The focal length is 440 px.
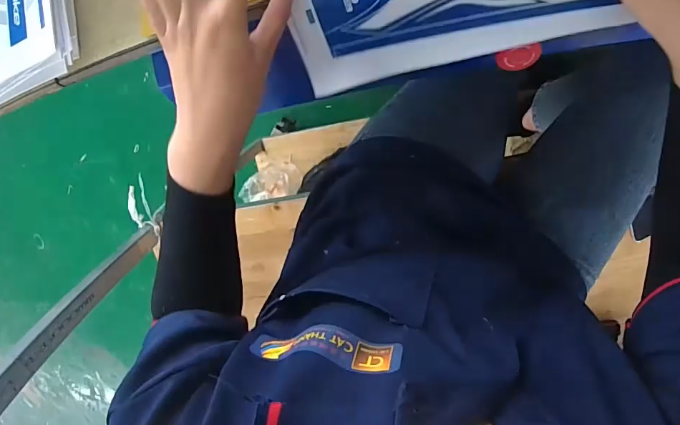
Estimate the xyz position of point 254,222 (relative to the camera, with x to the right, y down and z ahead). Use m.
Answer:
(-0.133, 0.017, 0.672)

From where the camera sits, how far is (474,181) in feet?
1.585

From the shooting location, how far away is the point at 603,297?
627mm

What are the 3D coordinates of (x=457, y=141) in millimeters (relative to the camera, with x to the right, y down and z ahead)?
(130, -78, 471)

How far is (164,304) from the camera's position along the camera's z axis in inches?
14.01

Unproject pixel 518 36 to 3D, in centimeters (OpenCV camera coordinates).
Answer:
(13.2, -13.1, 29.2)

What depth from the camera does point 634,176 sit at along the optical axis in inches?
17.18

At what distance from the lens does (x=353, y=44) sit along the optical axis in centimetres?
31.4

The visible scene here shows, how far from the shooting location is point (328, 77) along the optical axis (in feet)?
1.087

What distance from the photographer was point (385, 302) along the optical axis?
0.262 meters

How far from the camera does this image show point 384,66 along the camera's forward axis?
32.0 cm

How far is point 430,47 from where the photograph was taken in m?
0.308
